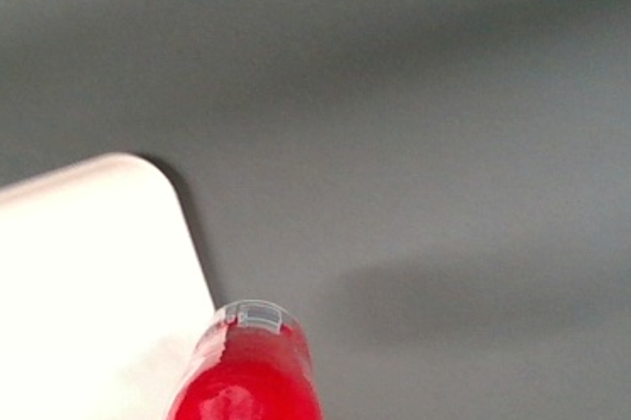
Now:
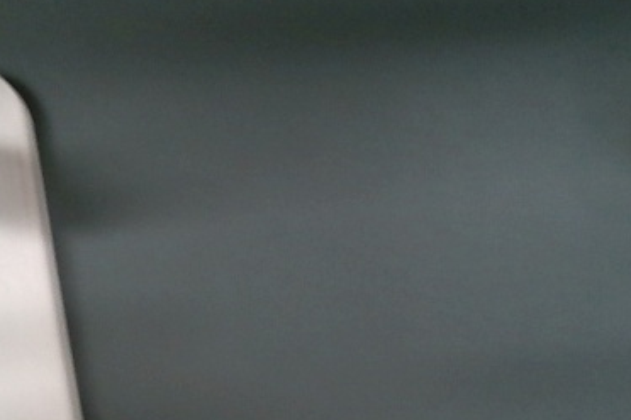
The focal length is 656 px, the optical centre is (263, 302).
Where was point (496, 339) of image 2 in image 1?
out of view
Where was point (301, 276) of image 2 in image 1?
[486, 298]
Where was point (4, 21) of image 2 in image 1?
[141, 108]
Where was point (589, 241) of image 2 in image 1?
out of view
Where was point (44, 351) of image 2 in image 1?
out of view
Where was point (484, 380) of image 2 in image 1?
out of view
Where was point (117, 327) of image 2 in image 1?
hidden
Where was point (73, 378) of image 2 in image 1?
out of view
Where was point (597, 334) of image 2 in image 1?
out of view
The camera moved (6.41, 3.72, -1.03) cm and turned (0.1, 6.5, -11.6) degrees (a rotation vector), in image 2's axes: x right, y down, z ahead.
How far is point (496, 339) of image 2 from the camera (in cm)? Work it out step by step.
Match in image 1: out of view, so can't triangulate
Depth ≈ 43.6 cm
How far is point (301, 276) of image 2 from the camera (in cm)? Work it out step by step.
Match in image 1: (486, 298)
Lens distortion: small
Without the rotation = (486, 298) rotated by (-0.1, -6.5, 11.6) degrees = (403, 335)
Shift in x = 403 - 301 = 102 px
Pixels from centre = 403 - 263 = 140 px
Depth = (focal length * move right - pixels from centre * move ahead) / shift = (656 * 6.41 - 140 * (-1.03)) / 102 = (4204.96 - (-144.2)) / 102 = 4349.16 / 102 = 42.6 cm
